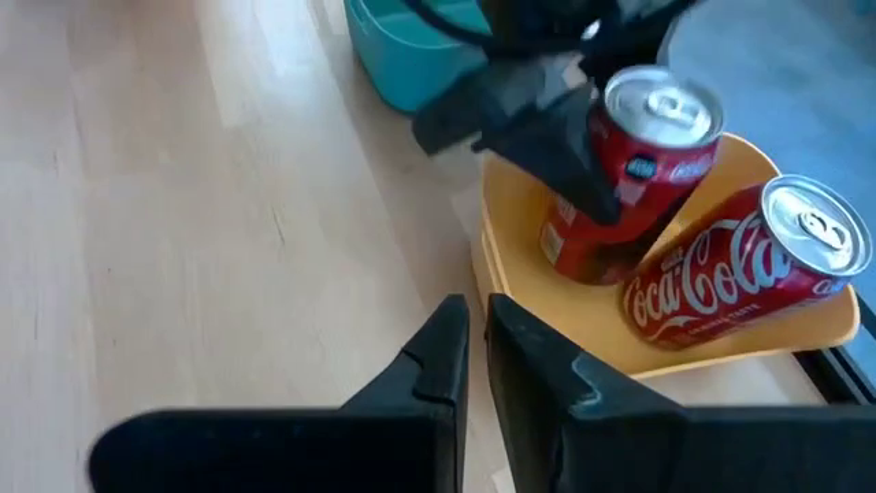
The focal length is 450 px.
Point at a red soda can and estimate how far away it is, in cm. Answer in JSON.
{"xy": [654, 121], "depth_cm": 20.0}
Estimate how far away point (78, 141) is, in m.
0.31
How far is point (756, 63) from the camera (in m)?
1.90
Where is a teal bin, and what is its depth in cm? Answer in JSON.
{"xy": [415, 60], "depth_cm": 30.5}
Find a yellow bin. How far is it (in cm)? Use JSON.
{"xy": [576, 307], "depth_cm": 30.8}
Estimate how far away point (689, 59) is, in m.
1.83
